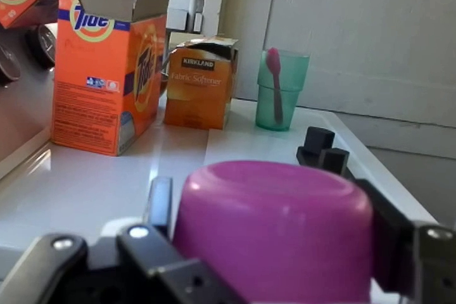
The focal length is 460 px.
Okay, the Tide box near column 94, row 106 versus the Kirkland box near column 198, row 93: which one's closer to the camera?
the Tide box
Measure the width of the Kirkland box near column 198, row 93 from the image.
11.3cm
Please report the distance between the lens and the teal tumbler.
83.4cm
